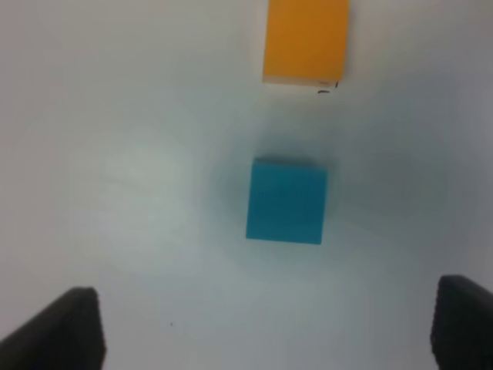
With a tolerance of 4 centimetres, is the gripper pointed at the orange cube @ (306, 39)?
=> No
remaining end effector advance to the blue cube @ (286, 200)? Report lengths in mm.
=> 120 millimetres
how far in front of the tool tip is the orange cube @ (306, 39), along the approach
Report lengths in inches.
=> 5.5 inches
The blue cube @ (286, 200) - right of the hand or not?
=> Yes
